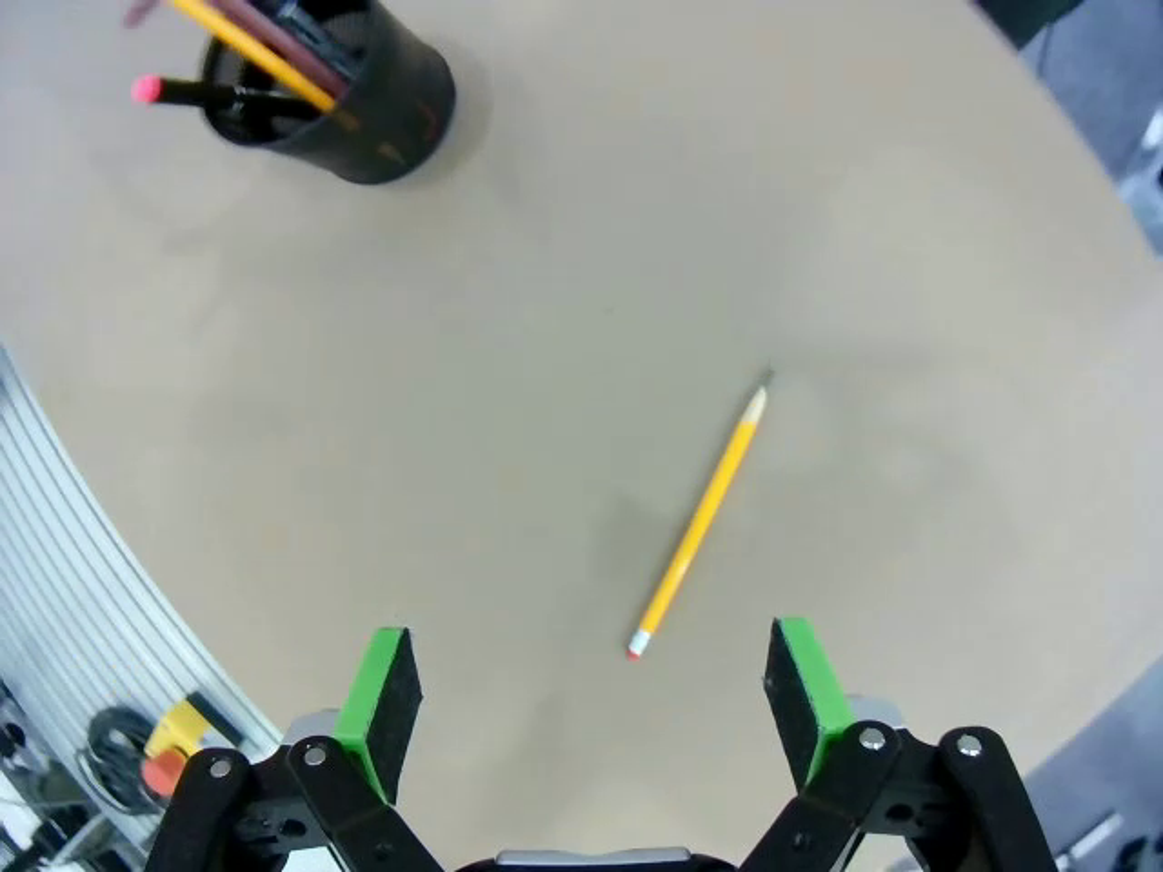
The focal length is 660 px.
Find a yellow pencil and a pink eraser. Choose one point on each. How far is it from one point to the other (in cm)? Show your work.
Yellow pencil: pixel (740, 440), depth ≈ 30.1 cm
Pink eraser: pixel (148, 89), depth ≈ 17.6 cm
Difference in the image plane ≈ 26.3 cm
Depth difference = 30.1 - 17.6 = 12.5 cm
Distance = sqrt(difference in the image plane^2 + depth difference^2) = sqrt(26.3^2 + 12.5^2) = 29.1 cm
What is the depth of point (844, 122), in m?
0.270
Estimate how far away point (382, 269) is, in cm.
31.5
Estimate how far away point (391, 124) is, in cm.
25.2
